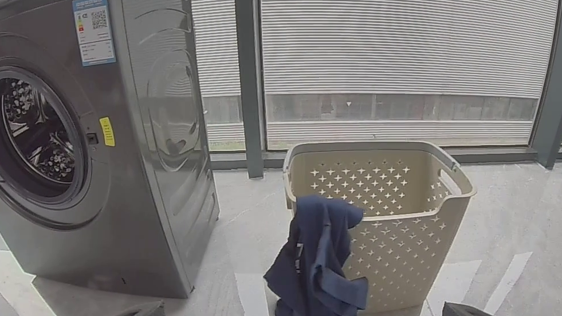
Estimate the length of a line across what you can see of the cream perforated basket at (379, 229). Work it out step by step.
Real span ≈ 41.1 cm
Endpoints: (378, 142), (381, 311)
Apparent span = √((381 - 378)² + (311 - 142)²) = 169 px
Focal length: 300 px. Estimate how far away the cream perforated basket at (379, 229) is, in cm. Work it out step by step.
Distance from the camera = focal length · real span / apparent span = 300 · 41.1 / 169 = 73.0 cm
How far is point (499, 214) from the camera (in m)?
0.98
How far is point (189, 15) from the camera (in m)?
0.71
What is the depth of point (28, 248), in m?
0.64
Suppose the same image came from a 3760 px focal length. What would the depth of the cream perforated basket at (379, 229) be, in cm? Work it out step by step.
Distance from the camera = focal length · real span / apparent span = 3760 · 41.1 / 169 = 914.4 cm
